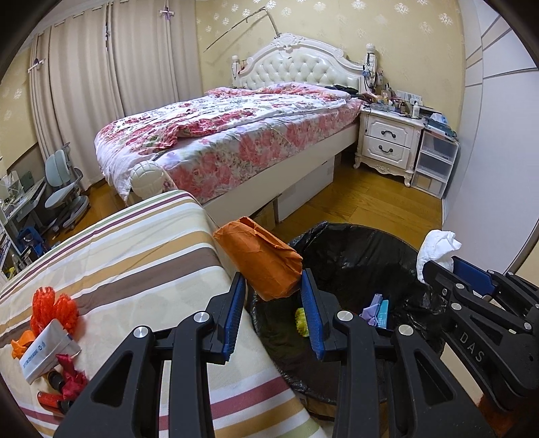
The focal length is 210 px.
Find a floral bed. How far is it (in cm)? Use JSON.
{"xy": [236, 135], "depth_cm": 65.1}
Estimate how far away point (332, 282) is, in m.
0.34
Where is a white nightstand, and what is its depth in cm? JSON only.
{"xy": [387, 142], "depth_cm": 135.5}
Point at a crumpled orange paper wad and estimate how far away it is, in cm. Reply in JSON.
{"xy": [259, 256], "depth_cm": 10.7}
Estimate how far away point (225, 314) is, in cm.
7.9
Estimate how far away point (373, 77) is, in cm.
135.6
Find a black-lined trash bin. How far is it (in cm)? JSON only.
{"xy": [354, 246], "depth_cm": 32.4}
